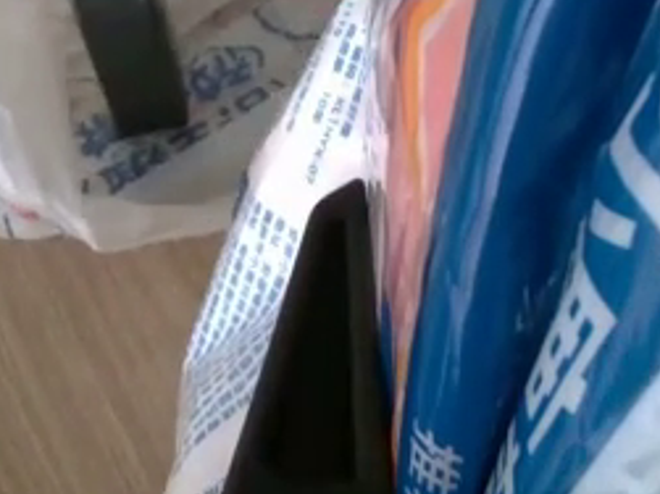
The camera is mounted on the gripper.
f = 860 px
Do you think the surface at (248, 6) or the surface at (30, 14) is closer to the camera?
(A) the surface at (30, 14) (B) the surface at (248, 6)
A

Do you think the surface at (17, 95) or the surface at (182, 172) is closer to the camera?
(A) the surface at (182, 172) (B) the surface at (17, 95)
B

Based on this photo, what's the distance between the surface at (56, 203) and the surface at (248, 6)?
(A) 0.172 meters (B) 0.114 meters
A

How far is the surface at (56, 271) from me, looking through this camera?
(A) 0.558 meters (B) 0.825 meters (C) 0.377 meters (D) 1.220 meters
C

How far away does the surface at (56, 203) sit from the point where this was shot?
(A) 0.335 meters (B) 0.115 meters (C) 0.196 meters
A

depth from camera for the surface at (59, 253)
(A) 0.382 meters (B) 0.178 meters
A

